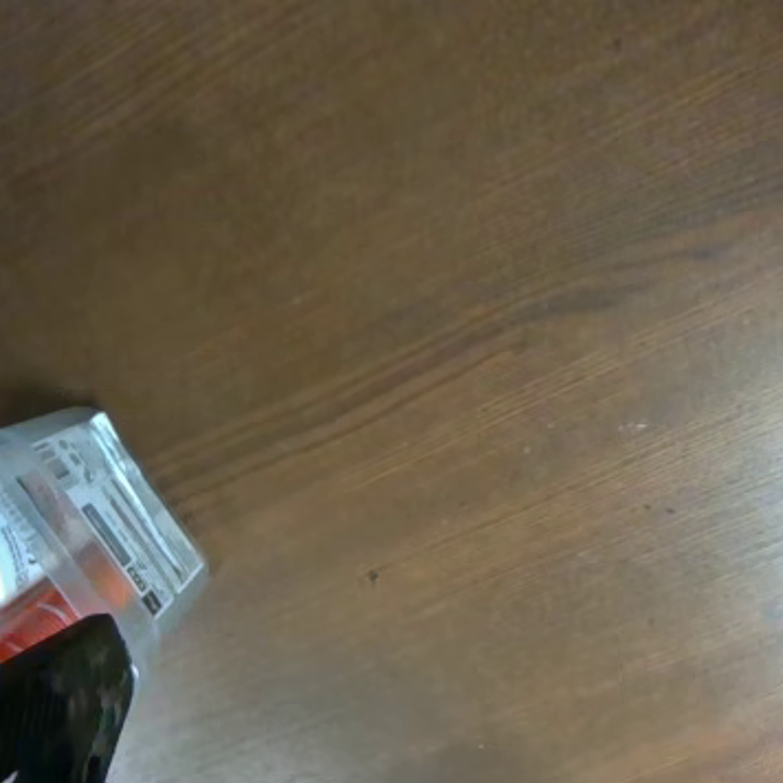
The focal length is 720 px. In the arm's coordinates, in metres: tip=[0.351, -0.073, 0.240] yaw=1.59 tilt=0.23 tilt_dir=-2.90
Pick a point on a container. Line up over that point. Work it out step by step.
Container: pixel (29, 493)
Where the gripper would land: (501, 362)
Offset right in the image ≈ -0.183 m
Offset up in the image ≈ -0.041 m
Image right, in the arm's axes = (cos(yaw), sin(yaw)) = (cos(1.59), sin(1.59)) = (-0.019, 1.000)
Image up, in the arm's axes = (-sin(yaw), cos(yaw)) = (-1.000, -0.019)
Move = offset right × image right + offset up × image up = -0.183 × (-0.019, 1.000) + (-0.041) × (-1.000, -0.019) = (0.044, -0.182) m
Goal = tip + move = (0.351, -0.073) + (0.044, -0.182) = (0.395, -0.255) m
Length of the move = √(0.044² + (-0.182)²) = 0.187 m
Already lined up (within 0.02 m)? 0.187 ≥ 0.02, so no
